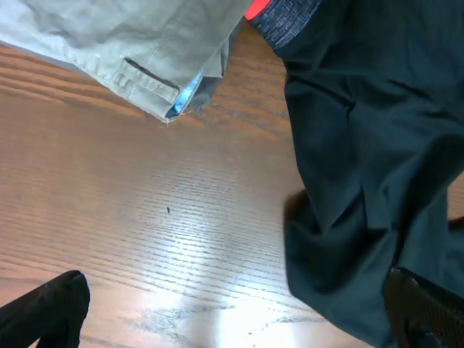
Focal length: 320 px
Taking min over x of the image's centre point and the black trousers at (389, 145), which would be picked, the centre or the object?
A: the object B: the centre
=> B
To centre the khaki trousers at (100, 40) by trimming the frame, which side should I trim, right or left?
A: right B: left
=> A
